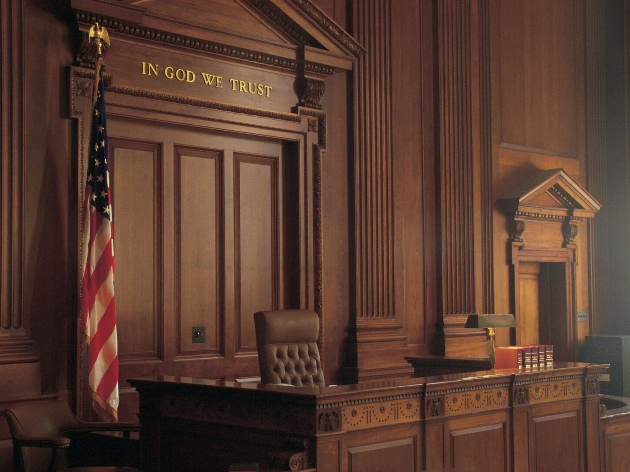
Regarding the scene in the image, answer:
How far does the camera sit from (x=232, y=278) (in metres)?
6.30

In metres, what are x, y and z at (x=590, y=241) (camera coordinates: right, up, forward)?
(3.12, -0.06, 9.61)

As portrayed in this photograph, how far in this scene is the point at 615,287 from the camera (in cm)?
980

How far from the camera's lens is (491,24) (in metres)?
8.63

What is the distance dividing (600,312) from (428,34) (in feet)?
13.0

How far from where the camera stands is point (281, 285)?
6608 millimetres

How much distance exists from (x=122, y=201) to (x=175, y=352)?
1120mm

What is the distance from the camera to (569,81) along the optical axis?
9560mm

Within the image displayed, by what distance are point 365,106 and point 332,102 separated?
34 cm

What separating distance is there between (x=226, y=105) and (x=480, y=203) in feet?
10.3

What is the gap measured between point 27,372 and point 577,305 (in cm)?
628

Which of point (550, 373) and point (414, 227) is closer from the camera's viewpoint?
point (550, 373)

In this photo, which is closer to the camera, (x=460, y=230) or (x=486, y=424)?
(x=486, y=424)

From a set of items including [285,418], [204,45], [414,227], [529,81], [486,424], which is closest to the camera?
[285,418]

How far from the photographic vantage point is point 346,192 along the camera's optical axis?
23.3 feet

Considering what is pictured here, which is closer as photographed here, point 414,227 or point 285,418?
point 285,418

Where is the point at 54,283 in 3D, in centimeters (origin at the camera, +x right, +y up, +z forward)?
(-163, -30, 528)

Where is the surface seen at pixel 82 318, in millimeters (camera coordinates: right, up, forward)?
(-1403, -497, 5103)

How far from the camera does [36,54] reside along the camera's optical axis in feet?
17.3

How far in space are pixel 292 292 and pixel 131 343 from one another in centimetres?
146

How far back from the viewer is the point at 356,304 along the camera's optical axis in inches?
277

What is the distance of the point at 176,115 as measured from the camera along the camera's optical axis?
597cm

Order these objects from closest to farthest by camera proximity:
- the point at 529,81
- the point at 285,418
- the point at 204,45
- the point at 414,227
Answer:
1. the point at 285,418
2. the point at 204,45
3. the point at 414,227
4. the point at 529,81
